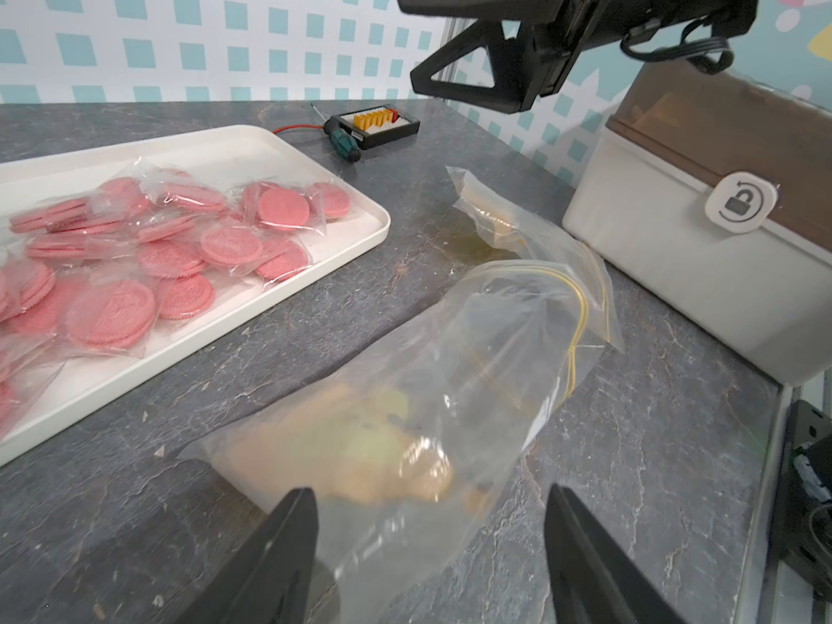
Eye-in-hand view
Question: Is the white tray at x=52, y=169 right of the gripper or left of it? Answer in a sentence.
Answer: Measured against the claw, the white tray at x=52, y=169 lies left.

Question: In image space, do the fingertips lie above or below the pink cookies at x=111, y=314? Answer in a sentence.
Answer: In the image, the fingertips are below the pink cookies at x=111, y=314.

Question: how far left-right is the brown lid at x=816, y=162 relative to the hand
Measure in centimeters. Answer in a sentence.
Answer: Compared with the fingertips, the brown lid at x=816, y=162 sits off to the side by 34.3 cm right.

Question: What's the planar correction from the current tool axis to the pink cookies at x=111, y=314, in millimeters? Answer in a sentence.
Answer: The alignment correction needed for the pink cookies at x=111, y=314 in the tool frame is 187 mm left and 24 mm down.

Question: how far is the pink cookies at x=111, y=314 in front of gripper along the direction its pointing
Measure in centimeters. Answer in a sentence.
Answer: The axial distance from the jaws to the pink cookies at x=111, y=314 is 13.5 cm.

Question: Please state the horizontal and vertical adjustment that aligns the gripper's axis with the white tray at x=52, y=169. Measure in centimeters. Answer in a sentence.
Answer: The in-plane displacement from the gripper axis to the white tray at x=52, y=169 amounts to 30.9 cm left and 3.1 cm up.

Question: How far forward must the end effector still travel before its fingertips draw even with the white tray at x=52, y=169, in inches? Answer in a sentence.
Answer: Moving straight along its axis, the tool tip reaches the level of the white tray at x=52, y=169 after 10.4 in.

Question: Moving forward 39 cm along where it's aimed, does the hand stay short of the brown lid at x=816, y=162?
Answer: Nope.

